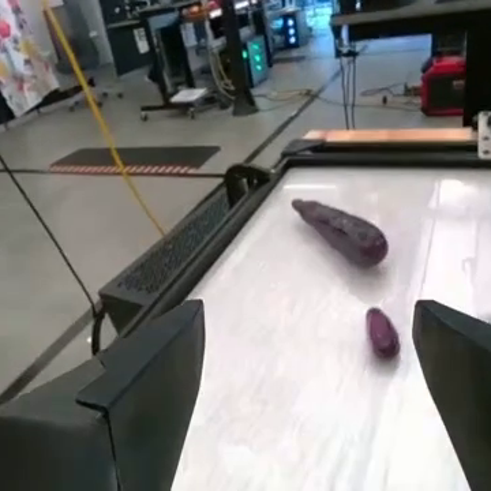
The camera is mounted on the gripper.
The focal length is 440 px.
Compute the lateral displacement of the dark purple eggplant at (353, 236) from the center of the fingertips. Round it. right by 3 inches
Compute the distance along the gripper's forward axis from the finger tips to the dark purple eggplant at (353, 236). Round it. ~13 inches
